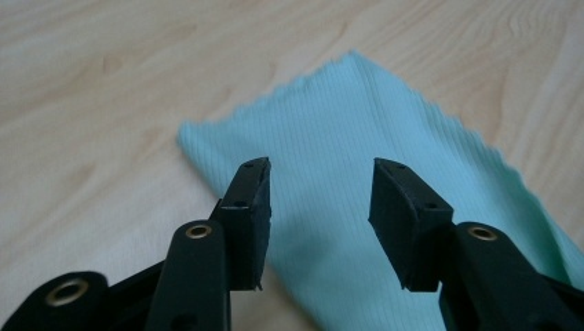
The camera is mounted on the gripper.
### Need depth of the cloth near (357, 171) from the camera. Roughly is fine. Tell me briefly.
Roughly 0.16 m from the viewpoint.

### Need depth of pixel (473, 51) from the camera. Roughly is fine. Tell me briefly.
I'd estimate 0.21 m.

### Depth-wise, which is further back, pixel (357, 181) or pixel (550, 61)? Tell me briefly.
Looks like pixel (550, 61).

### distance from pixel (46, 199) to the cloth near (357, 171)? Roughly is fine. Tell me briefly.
They're about 0.15 m apart.

